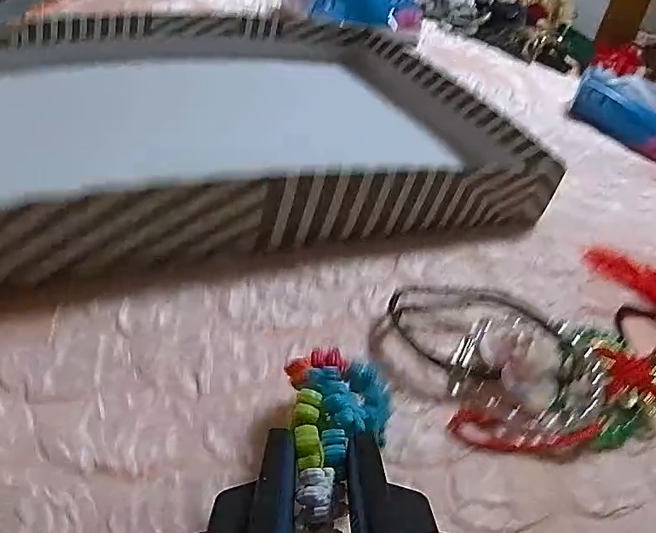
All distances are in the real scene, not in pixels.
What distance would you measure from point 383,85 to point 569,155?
0.548ft

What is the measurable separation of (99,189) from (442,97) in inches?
9.96

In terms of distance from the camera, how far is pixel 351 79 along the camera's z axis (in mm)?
387

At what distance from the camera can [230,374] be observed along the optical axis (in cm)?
15.8

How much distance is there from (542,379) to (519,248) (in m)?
0.097

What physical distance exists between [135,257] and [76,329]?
34 mm

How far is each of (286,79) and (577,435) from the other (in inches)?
11.51

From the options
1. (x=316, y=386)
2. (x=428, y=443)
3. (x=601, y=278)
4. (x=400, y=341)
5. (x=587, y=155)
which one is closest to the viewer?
(x=316, y=386)

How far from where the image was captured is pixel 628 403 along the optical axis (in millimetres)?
181

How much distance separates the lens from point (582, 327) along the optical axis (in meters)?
0.223

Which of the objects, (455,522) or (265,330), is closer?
(455,522)

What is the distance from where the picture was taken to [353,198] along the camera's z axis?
0.206 m

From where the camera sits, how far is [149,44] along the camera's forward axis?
1.073ft

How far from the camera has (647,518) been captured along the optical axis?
0.148m

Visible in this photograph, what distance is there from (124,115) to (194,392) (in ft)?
0.597

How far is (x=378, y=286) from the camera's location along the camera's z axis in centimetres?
20.7

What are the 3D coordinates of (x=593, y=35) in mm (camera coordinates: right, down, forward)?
(1757, -1587, 2948)

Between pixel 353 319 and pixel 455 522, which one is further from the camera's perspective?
pixel 353 319

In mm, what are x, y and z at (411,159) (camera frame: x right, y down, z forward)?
(48, -63, 300)

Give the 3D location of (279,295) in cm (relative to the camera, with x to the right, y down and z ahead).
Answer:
(-1.7, 1.1, 19.0)

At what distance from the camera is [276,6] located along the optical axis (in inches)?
21.53

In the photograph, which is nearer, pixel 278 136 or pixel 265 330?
pixel 265 330

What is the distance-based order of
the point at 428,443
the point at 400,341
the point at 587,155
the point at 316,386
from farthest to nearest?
the point at 587,155, the point at 400,341, the point at 428,443, the point at 316,386
